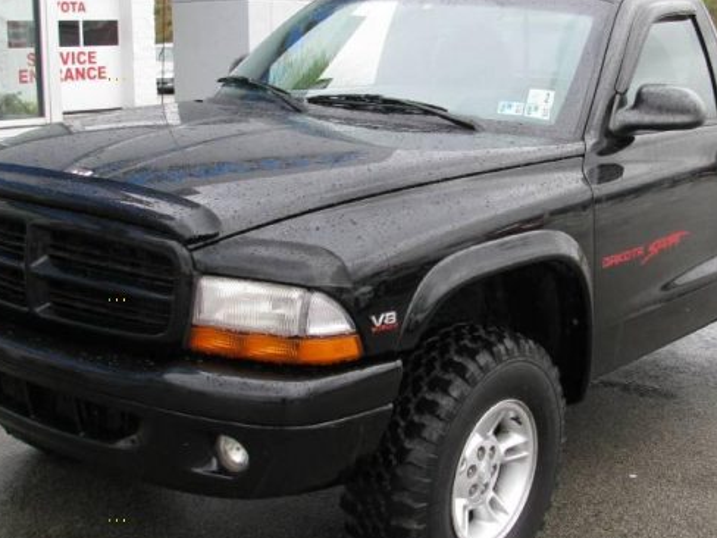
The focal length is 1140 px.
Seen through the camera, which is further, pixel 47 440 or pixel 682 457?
pixel 682 457

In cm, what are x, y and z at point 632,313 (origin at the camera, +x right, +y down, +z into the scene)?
(101, 16, 416)

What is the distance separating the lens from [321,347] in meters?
2.97

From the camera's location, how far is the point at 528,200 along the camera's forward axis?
359 centimetres

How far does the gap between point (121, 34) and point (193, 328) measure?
24709 mm

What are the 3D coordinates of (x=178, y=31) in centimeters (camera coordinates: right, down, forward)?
(-196, -258, 1239)

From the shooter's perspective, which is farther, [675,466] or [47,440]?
[675,466]

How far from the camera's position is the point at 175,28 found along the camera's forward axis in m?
12.5

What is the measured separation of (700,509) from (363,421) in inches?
72.3

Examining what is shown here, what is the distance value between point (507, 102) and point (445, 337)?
3.56 ft

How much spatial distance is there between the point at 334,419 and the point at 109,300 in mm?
704

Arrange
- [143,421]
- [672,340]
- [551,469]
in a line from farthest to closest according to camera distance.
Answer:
[672,340] > [551,469] > [143,421]

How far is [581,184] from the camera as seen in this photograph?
3.84 meters

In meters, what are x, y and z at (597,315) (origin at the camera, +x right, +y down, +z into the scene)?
(0.83, 0.16, 3.95)

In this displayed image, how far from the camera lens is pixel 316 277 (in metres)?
2.94

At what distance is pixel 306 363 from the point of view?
2978mm

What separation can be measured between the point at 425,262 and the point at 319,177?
391 millimetres

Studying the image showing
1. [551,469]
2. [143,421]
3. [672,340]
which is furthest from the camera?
[672,340]

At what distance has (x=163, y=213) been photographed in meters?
2.99

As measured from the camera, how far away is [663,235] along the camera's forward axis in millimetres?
4281

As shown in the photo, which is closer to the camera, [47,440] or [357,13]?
[47,440]

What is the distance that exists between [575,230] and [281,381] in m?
1.31

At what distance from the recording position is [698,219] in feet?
14.9
